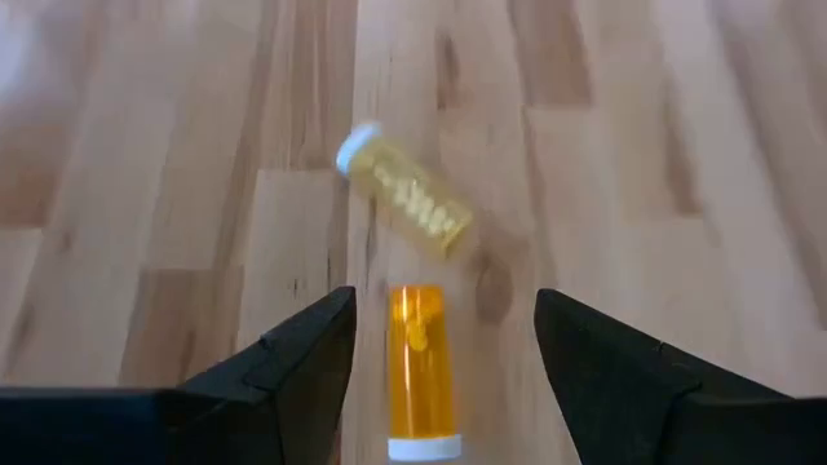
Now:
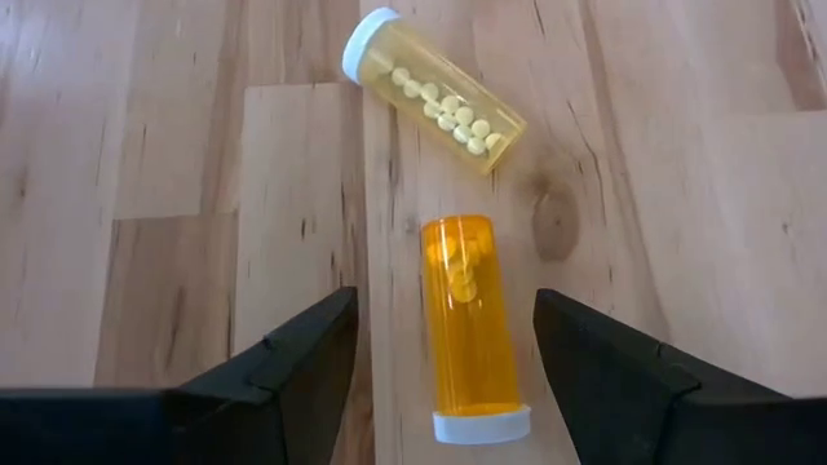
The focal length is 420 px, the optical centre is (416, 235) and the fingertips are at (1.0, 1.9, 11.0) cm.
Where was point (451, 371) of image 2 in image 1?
[405, 404]
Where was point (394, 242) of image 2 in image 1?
[367, 302]
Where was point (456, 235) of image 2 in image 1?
[415, 298]
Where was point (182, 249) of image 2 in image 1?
[196, 298]
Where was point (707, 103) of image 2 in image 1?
[614, 207]
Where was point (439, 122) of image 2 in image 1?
[408, 208]
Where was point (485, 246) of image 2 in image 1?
[436, 308]
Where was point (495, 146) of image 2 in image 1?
[450, 230]
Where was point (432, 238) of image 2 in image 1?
[396, 300]
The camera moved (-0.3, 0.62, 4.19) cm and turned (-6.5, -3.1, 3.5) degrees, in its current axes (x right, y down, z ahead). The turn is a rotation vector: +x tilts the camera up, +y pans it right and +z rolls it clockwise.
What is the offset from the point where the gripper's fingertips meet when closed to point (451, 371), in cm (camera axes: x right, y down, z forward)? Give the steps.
Match in image 1: (405, 404)
Lens distortion: small
With the camera's turn undone = (405, 404) rotated by (6.5, 3.1, -3.5) degrees = (436, 351)
Parallax in y = 351 - 371 = -20 px
Pixels from centre = 351 - 235 = 116 px
Depth = (focal length * move down - pixels from centre * move ahead) / parallax = (420 * 0.62 - 116 * 4.19) / (-20) = (260.4 - 486.04) / (-20) = -225.64 / (-20) = 11.3 cm
Right of the camera = (x - centre x) * depth / focal length = (451 - 416) * 11.3 / 420 = 0.9 cm
Down from the camera = (y - centre y) * depth / focal length = (371 - 235) * 11.3 / 420 = 3.7 cm
From the fingertips = (right, down, depth) - fingertips = (0.9, 3.7, 11.3) - (1.0, 1.9, 11.0) = (-0.1, 1.8, 0.3) cm
Is that point where the fingertips would close? maybe
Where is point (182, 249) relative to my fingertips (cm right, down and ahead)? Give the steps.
Match in image 1: (196, 298)
Lens distortion: small
With the camera's turn undone = (196, 298) rotated by (6.5, 3.1, -3.5) degrees = (229, 261)
Parallax in x = 229 - 182 = 47 px
Pixels from centre = 229 - 416 = -187 px
Depth = (focal length * move right - pixels from centre * move ahead) / parallax = (420 * (-0.3) - (-187) * 4.19) / 47 = (-126 - (-783.53)) / 47 = 657.53 / 47 = 14.0 cm
Right of the camera = (x - centre x) * depth / focal length = (182 - 416) * 14.0 / 420 = -7.8 cm
Down from the camera = (y - centre y) * depth / focal length = (249 - 235) * 14.0 / 420 = 0.5 cm
From the fingertips = (right, down, depth) - fingertips = (-7.8, 0.5, 14.0) - (1.0, 1.9, 11.0) = (-8.8, -1.4, 3.0) cm
Is that point where the fingertips would close? no
